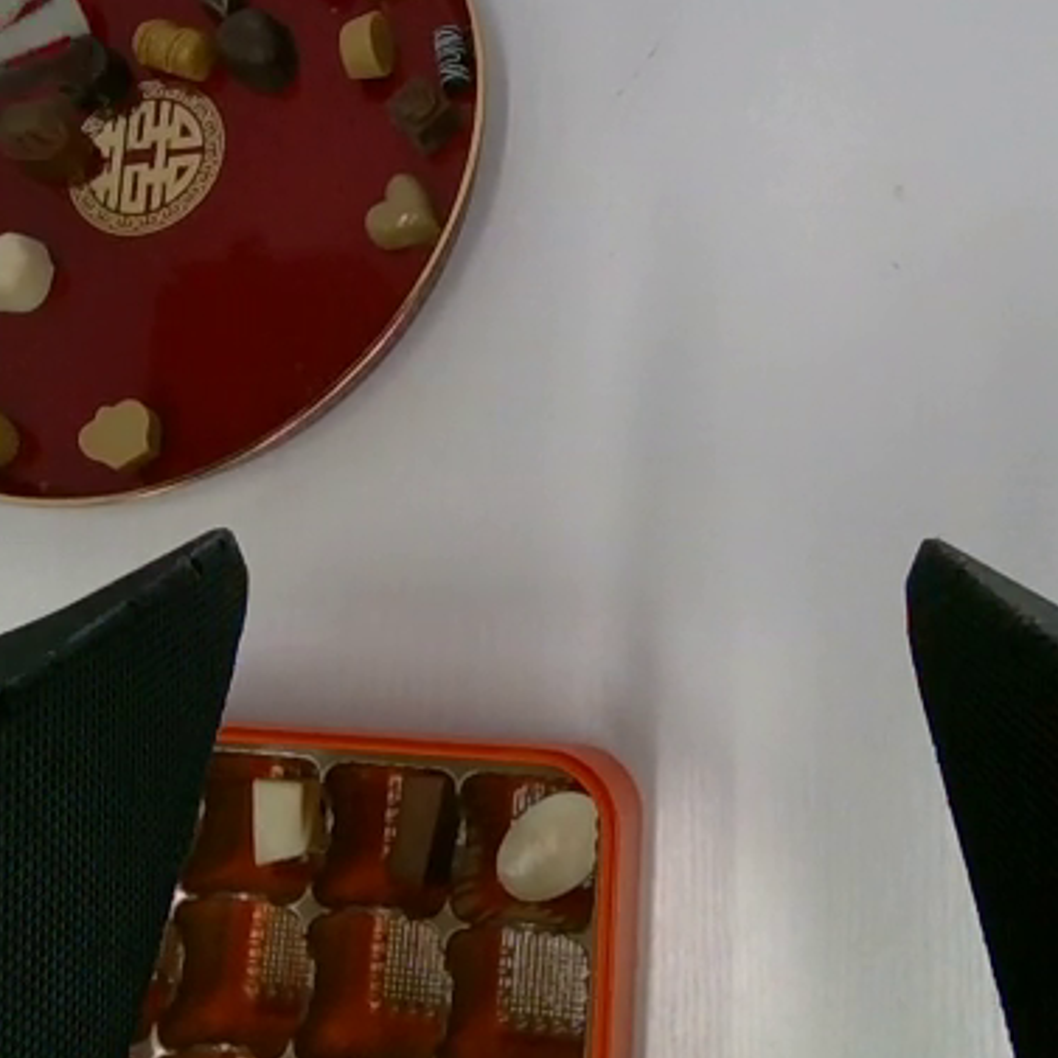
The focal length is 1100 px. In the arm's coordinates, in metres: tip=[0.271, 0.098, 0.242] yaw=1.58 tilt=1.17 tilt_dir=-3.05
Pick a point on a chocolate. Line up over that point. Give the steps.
Chocolate: pixel (259, 51)
Spot straight below the gripper: (716, 673)
Offset right in the picture: about -0.172 m
Offset up in the picture: about 0.242 m
Picture right, in the arm's axes = (cos(yaw), sin(yaw)) = (cos(1.58), sin(1.58)) = (-0.009, 1.000)
Picture up, in the arm's axes = (-sin(yaw), cos(yaw)) = (-1.000, -0.009)
Move = offset right * picture right + offset up * picture up = -0.172 * (-0.009, 1.000) + 0.242 * (-1.000, -0.009) = (-0.240, -0.174) m
New position = tip + move = (0.271, 0.098) + (-0.240, -0.174) = (0.031, -0.076) m
Distance to move = sqrt((-0.240)^2 + (-0.174)^2) = 0.296 m
Already lined up (within 0.02 m)? 0.296 >= 0.02, so no
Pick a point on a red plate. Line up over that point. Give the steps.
Red plate: pixel (239, 315)
Spot straight below the gripper: (716, 673)
Offset right in the picture: about -0.179 m
Offset up in the picture: about 0.136 m
Picture right, in the arm's axes = (cos(yaw), sin(yaw)) = (cos(1.58), sin(1.58)) = (-0.009, 1.000)
Picture up, in the arm's axes = (-sin(yaw), cos(yaw)) = (-1.000, -0.009)
Move = offset right * picture right + offset up * picture up = -0.179 * (-0.009, 1.000) + 0.136 * (-1.000, -0.009) = (-0.134, -0.180) m
New position = tip + move = (0.271, 0.098) + (-0.134, -0.180) = (0.137, -0.082) m
Distance to move = sqrt((-0.134)^2 + (-0.180)^2) = 0.224 m
Already lined up (within 0.02 m)? 0.224 >= 0.02, so no
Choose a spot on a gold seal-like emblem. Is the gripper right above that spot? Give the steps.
Gold seal-like emblem: pixel (158, 147)
Spot straight below the gripper: (716, 673)
Offset right in the picture: about -0.221 m
Offset up in the picture: about 0.212 m
Picture right, in the arm's axes = (cos(yaw), sin(yaw)) = (cos(1.58), sin(1.58)) = (-0.009, 1.000)
Picture up, in the arm's axes = (-sin(yaw), cos(yaw)) = (-1.000, -0.009)
Move = offset right * picture right + offset up * picture up = -0.221 * (-0.009, 1.000) + 0.212 * (-1.000, -0.009) = (-0.210, -0.223) m
New position = tip + move = (0.271, 0.098) + (-0.210, -0.223) = (0.061, -0.125) m
Distance to move = sqrt((-0.210)^2 + (-0.223)^2) = 0.306 m
Lined up (within 0.02 m)? 0.306 >= 0.02, so no
